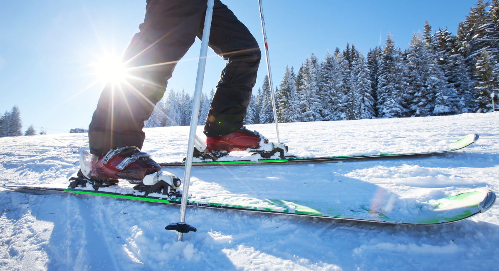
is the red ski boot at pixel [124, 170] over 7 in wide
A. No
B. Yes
A. No
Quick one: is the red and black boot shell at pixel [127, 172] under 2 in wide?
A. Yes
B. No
B. No
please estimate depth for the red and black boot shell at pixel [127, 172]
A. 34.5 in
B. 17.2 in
A. 34.5 in
